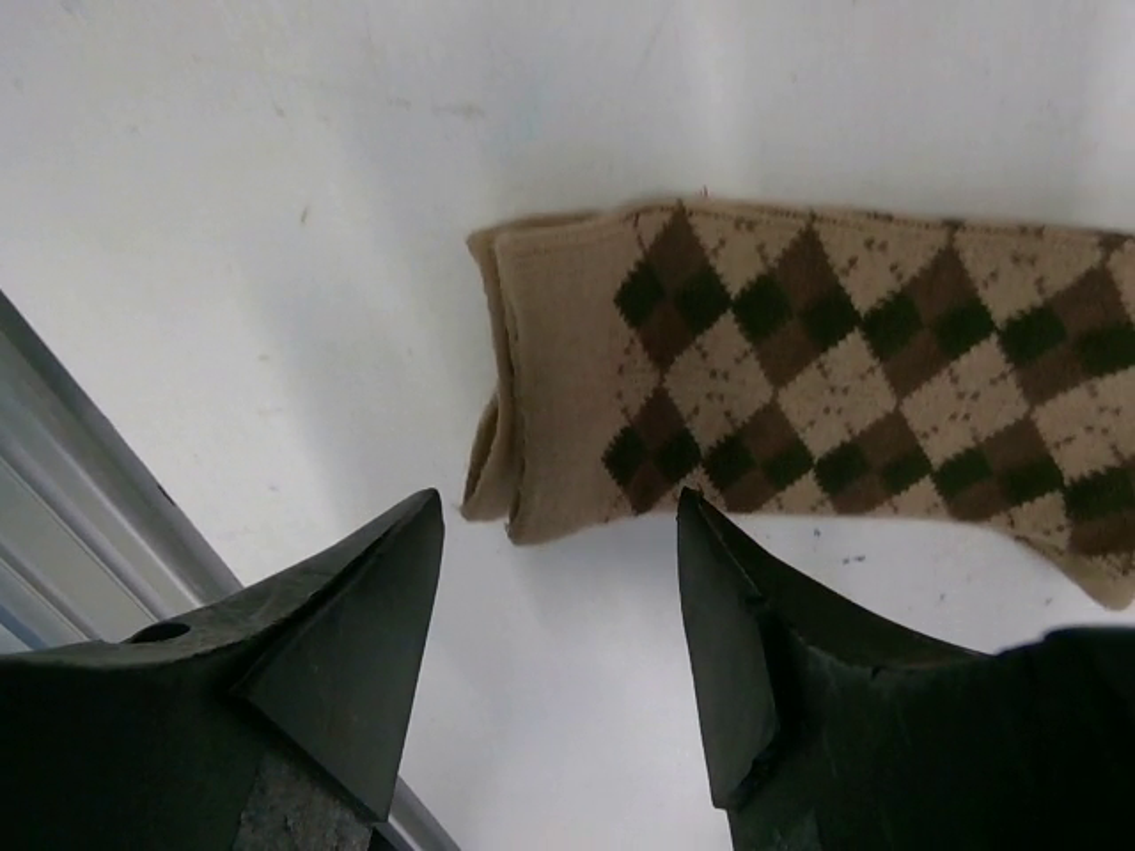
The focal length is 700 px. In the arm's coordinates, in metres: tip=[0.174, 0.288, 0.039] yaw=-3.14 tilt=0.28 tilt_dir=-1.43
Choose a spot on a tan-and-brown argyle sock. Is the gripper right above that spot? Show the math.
Tan-and-brown argyle sock: at (770, 359)
Going straight down, the gripper lands at: (561, 473)
Error right in the image ≈ 0.045 m
Error up in the image ≈ 0.026 m
Image right, in the arm's axes = (cos(yaw), sin(yaw)) = (cos(-3.14), sin(-3.14)) = (-1.000, -0.002)
Image up, in the arm's axes = (-sin(yaw), cos(yaw)) = (0.002, -1.000)
Move = error right · image right + error up · image up = 0.045 · (-1.000, -0.002) + 0.026 · (0.002, -1.000) = (-0.045, -0.026) m
Goal = tip + move = (0.174, 0.288) + (-0.045, -0.026) = (0.129, 0.262) m
Length of the move = √((-0.045)² + (-0.026)²) = 0.052 m
Lined up (within 0.02 m)? 0.052 ≥ 0.02, so no
